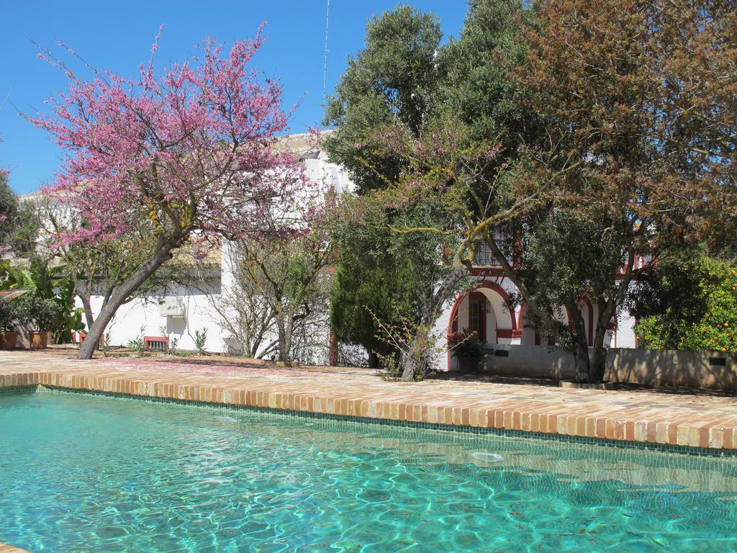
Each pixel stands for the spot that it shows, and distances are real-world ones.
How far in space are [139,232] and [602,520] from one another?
52.6 feet

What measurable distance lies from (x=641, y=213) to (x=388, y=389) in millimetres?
4306

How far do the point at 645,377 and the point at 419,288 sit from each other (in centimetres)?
573

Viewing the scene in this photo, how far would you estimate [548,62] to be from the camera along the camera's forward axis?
432 inches

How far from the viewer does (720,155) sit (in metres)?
9.94

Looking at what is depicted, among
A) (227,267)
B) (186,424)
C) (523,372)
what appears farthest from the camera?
(227,267)

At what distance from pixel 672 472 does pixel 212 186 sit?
10.1 metres

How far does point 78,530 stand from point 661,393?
1007 centimetres

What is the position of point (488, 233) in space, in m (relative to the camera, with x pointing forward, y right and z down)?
(12.62, 2.11, -0.76)

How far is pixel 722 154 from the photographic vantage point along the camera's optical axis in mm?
9938

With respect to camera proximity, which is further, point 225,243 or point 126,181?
point 225,243

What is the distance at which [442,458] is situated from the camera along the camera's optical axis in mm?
6613

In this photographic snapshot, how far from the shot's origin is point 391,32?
46.5 feet

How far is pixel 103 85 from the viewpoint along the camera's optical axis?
13359mm

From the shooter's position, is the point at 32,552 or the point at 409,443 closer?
the point at 32,552

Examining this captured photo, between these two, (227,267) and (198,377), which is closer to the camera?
(198,377)

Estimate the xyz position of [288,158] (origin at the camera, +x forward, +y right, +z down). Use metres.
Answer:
(14.71, -1.65, -2.43)

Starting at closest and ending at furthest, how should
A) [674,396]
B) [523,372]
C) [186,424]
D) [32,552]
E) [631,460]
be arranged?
[32,552] < [631,460] < [186,424] < [674,396] < [523,372]

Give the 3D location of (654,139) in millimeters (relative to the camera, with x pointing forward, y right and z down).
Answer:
(11016, 4403, -2110)

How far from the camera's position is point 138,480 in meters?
5.89

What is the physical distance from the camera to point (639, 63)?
34.1ft

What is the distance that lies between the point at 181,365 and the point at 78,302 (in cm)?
1467

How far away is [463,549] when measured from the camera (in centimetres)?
438
